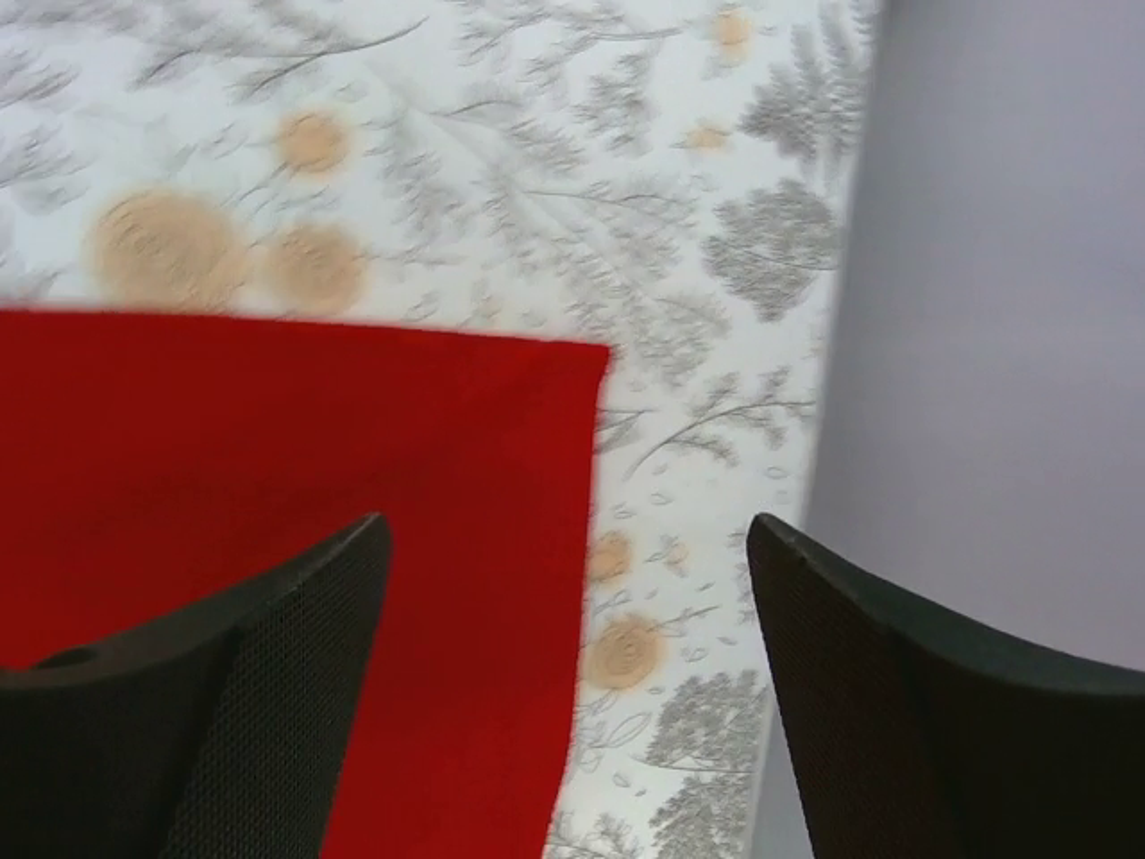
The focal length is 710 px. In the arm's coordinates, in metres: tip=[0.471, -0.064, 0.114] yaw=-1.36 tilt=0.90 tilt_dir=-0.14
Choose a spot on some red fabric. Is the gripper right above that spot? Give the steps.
Red fabric: pixel (185, 451)
Where the gripper would land: (455, 483)
Gap right in the image ≈ -0.081 m
Gap up in the image ≈ 0.013 m
Image right, in the arm's axes = (cos(yaw), sin(yaw)) = (cos(-1.36), sin(-1.36)) = (0.209, -0.978)
Image up, in the arm's axes = (-sin(yaw), cos(yaw)) = (0.978, 0.209)
Move = gap right · image right + gap up · image up = -0.081 · (0.209, -0.978) + 0.013 · (0.978, 0.209) = (-0.004, 0.082) m
Goal = tip + move = (0.471, -0.064) + (-0.004, 0.082) = (0.467, 0.018) m
Distance to move = √((-0.004)² + 0.082²) = 0.082 m
Lined up (within 0.02 m)? 0.082 ≥ 0.02, so no
